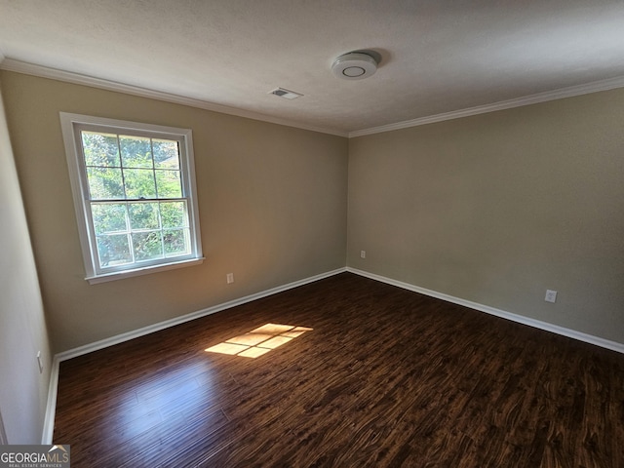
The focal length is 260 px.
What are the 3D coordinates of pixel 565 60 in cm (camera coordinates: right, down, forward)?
(177, -121, 185)

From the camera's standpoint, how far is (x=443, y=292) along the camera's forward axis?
3521 millimetres

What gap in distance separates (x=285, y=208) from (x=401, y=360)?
7.61 ft

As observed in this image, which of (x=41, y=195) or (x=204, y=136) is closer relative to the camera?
(x=41, y=195)

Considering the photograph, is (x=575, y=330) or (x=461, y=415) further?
(x=575, y=330)

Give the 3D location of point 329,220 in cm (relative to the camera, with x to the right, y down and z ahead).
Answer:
(28, -22, 431)

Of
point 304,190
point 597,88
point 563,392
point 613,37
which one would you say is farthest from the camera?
point 304,190

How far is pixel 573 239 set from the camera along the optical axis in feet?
8.25

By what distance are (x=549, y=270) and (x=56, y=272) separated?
14.9 feet

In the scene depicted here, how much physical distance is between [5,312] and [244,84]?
211 centimetres

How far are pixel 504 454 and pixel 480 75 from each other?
2.56m

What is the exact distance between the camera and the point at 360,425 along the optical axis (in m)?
1.66

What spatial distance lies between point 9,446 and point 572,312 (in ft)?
13.3

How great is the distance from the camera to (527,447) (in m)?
1.52

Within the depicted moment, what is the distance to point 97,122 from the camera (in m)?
2.20

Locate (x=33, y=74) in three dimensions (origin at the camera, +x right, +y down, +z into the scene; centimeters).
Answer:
(-203, -116, 192)

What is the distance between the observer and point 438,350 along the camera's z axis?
95.5 inches

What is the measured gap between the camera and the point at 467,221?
3189 millimetres

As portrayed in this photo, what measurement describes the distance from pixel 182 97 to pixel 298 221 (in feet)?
6.70

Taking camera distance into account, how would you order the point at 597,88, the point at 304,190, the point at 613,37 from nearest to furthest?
1. the point at 613,37
2. the point at 597,88
3. the point at 304,190

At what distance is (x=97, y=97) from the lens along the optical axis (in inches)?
86.4

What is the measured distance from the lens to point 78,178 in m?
2.16

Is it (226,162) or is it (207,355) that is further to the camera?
(226,162)
